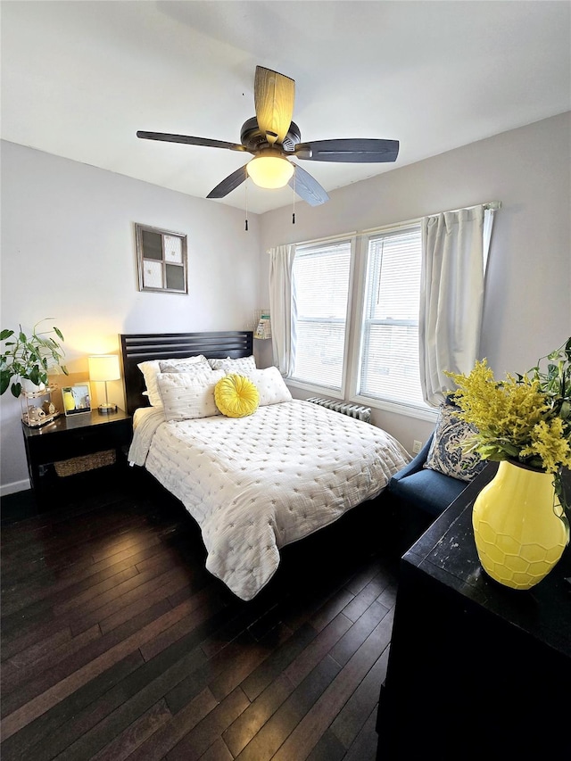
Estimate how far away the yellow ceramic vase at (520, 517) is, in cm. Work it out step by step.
Endpoints: (517, 465), (517, 590)
Actual size ≈ 28.9 cm
Size in pixels = 590 - 465 = 125 px
Focal length ≈ 310 px
Depth = focal length * actual size / size in pixels = 310 * 28.9 / 125 = 71.7 cm
